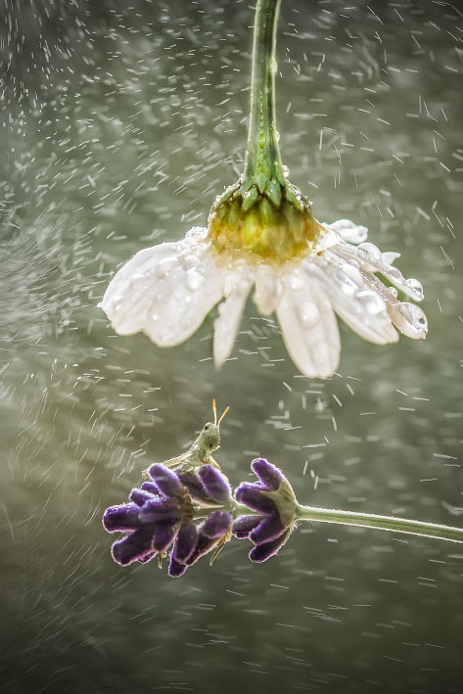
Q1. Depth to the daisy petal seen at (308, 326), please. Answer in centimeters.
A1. 13.1 centimeters

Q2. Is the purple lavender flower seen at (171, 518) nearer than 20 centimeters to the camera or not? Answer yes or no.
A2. yes

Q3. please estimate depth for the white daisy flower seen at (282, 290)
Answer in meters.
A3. 0.133 meters

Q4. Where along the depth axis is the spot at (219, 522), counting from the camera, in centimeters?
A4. 12.5 centimeters

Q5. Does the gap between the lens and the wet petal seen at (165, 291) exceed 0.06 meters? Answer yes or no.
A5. yes

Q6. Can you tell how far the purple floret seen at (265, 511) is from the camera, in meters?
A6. 0.129 meters

